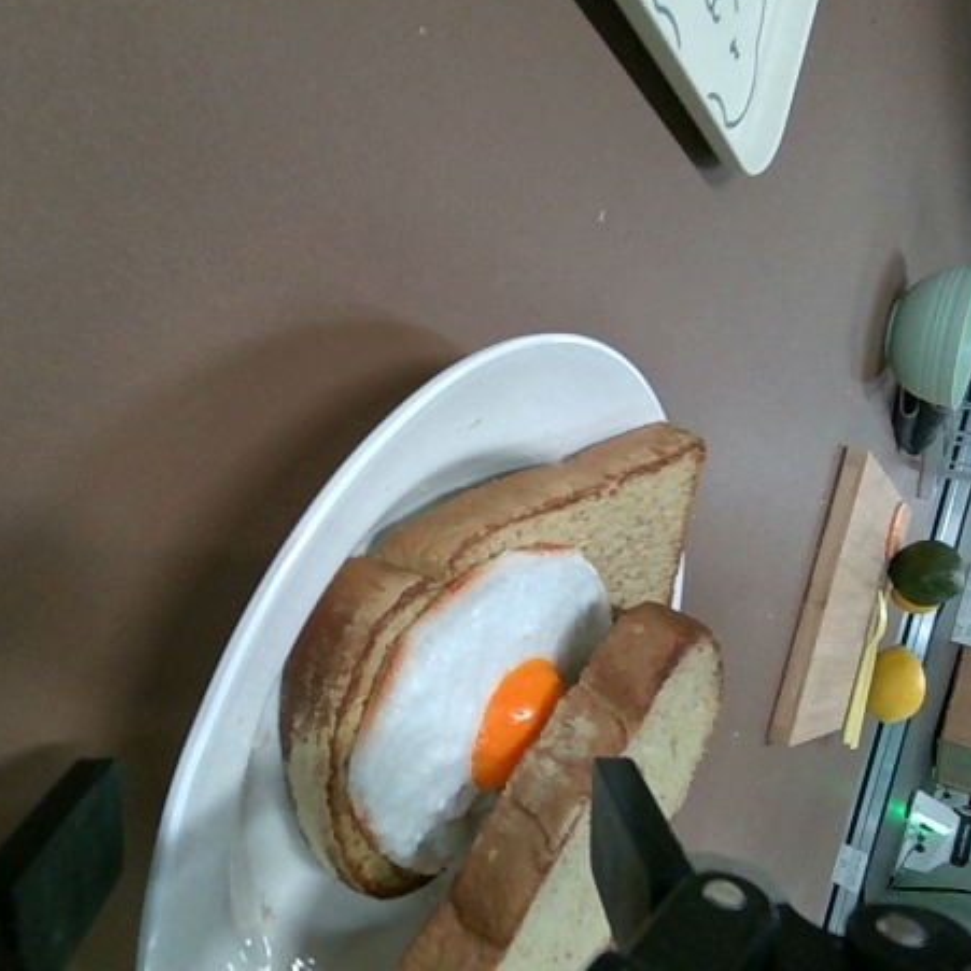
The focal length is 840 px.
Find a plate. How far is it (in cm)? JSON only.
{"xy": [242, 896], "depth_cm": 18.2}
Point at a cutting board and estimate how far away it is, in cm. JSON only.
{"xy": [836, 621], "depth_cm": 67.7}
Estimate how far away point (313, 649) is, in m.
0.178
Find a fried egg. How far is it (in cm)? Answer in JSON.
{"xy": [468, 692], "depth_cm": 19.4}
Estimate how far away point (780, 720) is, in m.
0.637
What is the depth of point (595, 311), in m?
0.284
